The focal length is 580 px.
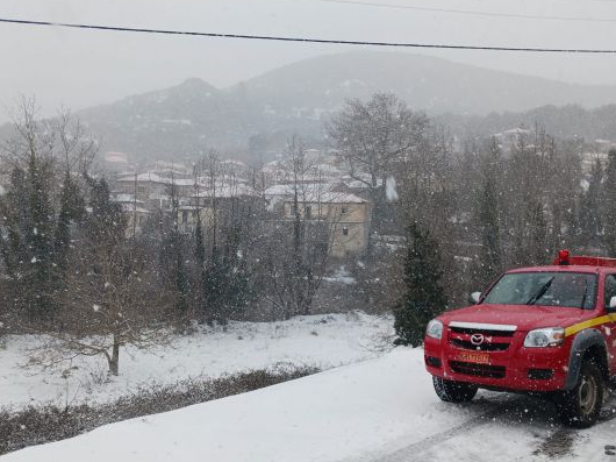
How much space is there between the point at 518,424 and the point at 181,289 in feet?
137

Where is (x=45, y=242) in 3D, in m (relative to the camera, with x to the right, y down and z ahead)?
(-19.33, 0.86, 42.71)

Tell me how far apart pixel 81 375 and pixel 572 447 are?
28.8m

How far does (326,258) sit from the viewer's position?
50907 millimetres

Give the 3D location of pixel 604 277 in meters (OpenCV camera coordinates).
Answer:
(4.02, 0.63, 7.76)

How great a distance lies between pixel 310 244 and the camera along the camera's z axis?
174 feet

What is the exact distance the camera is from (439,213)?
38.0m

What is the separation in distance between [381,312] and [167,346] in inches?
584

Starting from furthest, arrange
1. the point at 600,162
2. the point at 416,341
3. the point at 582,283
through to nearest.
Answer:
the point at 600,162
the point at 416,341
the point at 582,283

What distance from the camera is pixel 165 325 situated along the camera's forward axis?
32054mm

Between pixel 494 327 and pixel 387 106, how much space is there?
58.4 metres

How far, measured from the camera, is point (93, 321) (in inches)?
1179

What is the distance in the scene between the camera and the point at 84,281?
31.8 m

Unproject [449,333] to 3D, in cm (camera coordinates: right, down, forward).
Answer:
(174, 126, 709)

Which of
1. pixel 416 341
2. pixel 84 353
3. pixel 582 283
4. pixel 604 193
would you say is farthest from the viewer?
pixel 604 193

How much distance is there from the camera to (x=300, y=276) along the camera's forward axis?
4936cm

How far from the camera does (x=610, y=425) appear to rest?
6827mm

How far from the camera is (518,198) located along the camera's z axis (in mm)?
45741

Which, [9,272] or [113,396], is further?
[9,272]

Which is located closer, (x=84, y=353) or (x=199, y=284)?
(x=84, y=353)

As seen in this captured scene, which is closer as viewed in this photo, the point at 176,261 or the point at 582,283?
the point at 582,283

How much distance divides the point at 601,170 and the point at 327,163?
1256 inches

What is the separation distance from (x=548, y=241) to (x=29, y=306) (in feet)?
121
